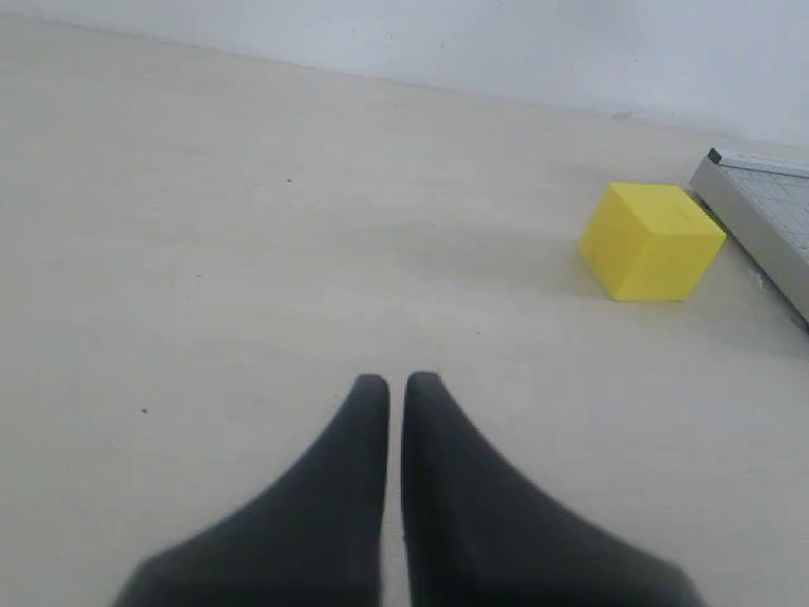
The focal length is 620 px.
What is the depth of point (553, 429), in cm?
33.6
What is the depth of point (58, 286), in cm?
34.5
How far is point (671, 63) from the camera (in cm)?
68.5
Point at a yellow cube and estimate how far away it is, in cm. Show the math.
Pixel: (650, 240)
Opposite edges: (597, 211), (699, 277)
Size in pixels = sqrt((699 - 597)**2 + (277 - 211)**2) = 121 px
Actual size ~ 8.3 cm
Distance = focal length * actual size / size in pixels = 620 * 8.3 / 121 = 42.5 cm
